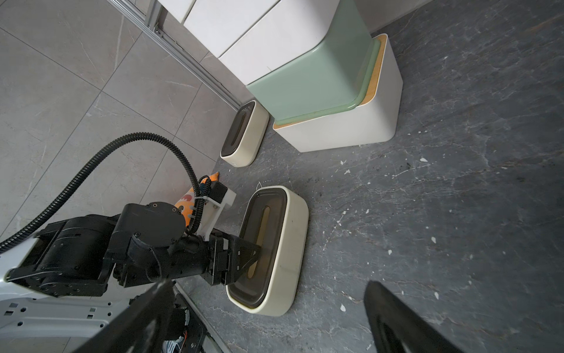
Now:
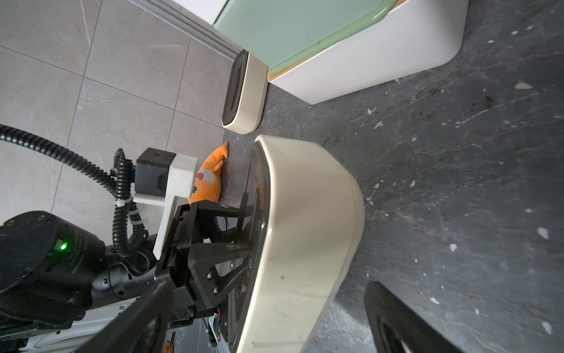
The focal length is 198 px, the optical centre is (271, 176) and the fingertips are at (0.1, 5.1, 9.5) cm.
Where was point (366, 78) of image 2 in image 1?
[340, 141]
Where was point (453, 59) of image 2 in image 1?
[391, 139]
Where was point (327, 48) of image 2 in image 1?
[318, 117]
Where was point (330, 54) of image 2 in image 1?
[320, 121]
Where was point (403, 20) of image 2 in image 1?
[364, 113]
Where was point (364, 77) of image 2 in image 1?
[339, 140]
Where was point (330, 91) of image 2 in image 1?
[315, 145]
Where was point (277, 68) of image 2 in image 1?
[282, 121]
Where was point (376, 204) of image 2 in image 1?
[343, 225]
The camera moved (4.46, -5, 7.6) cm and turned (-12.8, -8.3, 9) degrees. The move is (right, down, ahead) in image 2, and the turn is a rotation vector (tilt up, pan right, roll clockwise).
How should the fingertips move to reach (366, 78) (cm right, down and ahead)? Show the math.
Match in image 1: (340, 141)
Lens distortion: small
Corrected for the turn = (340, 141) rotated by (12.8, 8.3, -9) degrees = (370, 74)
Shift in x = 370 - 366 = 4 px, too small to triangulate
Depth ≈ 24.2 cm
Right of the camera ≈ 11.6 cm
Down from the camera ≈ -11.2 cm
From the fingertips = (right, down, depth) - fingertips = (11.6, -11.2, 24.2) - (0.1, 5.1, 9.5) = (11.5, -16.3, 14.7) cm
Between the fingers? no
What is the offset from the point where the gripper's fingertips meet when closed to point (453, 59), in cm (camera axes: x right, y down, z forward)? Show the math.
Match in image 1: (391, 139)
Lens distortion: small
Corrected for the turn = (391, 139) rotated by (12.8, 8.3, -9) degrees = (435, 58)
Shift in x = 435 - 453 = -18 px
Pixels from centre = 435 - 271 = 164 px
Depth = (focal length × move right - pixels from centre × move ahead) / shift = (198 × 4.46 - 164 × 7.6) / (-18) = (883.08 - 1246.4) / (-18) = -363.32 / (-18) = 20.2 cm
Right of the camera ≈ 18.7 cm
Down from the camera ≈ -11.2 cm
From the fingertips = (right, down, depth) - fingertips = (18.7, -11.2, 20.2) - (0.1, 5.1, 9.5) = (18.6, -16.3, 10.7) cm
Between the fingers? no
